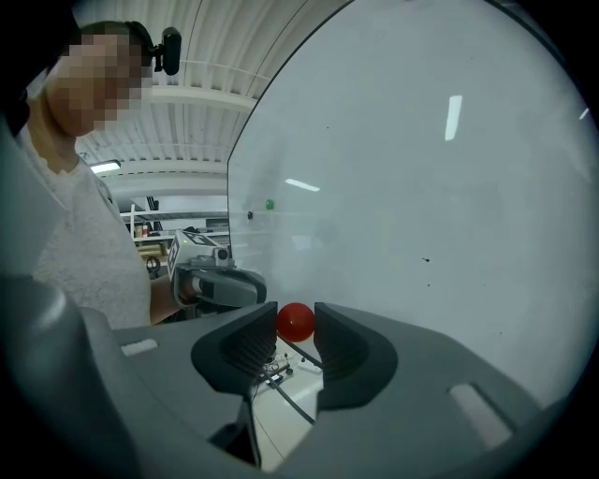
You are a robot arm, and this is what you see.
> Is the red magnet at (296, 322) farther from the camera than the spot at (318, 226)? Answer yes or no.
no
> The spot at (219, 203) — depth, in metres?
approx. 3.135m
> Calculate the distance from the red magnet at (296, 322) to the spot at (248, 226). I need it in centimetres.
approx. 48.3cm
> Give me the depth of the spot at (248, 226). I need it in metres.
approx. 0.527m
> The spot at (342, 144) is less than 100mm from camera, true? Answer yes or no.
no
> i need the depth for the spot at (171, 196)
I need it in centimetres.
approx. 240.6cm
